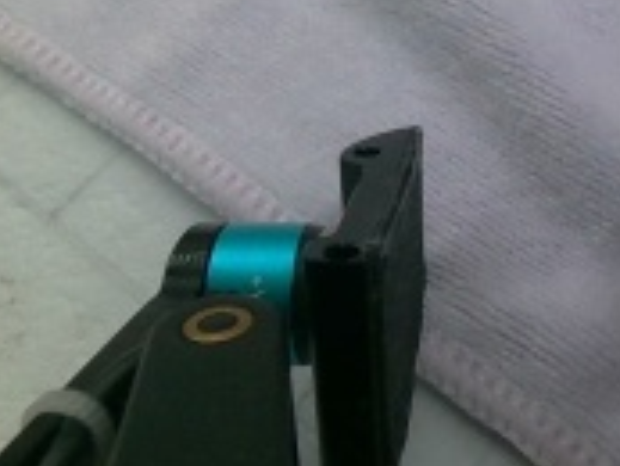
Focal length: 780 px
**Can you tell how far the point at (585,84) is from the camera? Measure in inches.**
Approximately 4.6 inches.

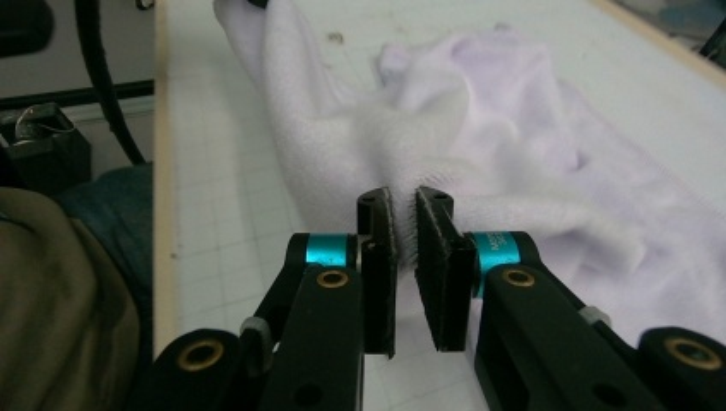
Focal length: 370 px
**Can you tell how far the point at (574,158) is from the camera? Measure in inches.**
Approximately 10.5 inches.

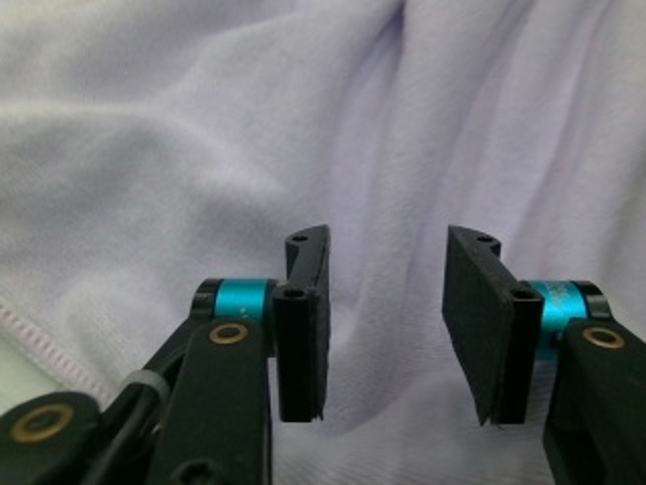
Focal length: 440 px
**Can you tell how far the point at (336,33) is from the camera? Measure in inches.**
Approximately 6.8 inches.

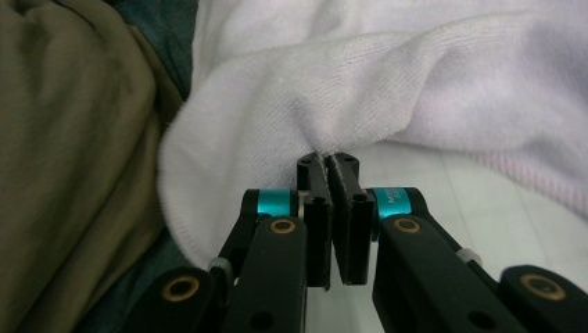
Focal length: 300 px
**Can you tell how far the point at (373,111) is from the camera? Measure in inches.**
Approximately 4.7 inches.

